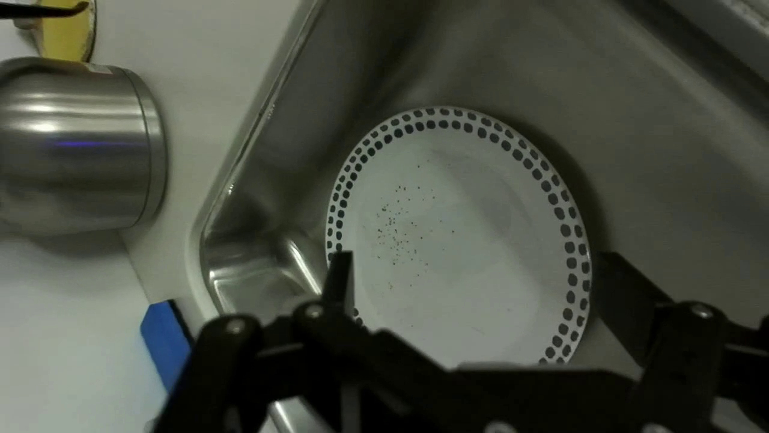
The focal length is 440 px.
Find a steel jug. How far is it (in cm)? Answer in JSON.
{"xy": [78, 147], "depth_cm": 37.3}
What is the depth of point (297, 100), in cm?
36.6
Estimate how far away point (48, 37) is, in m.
0.57
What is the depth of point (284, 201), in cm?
46.8
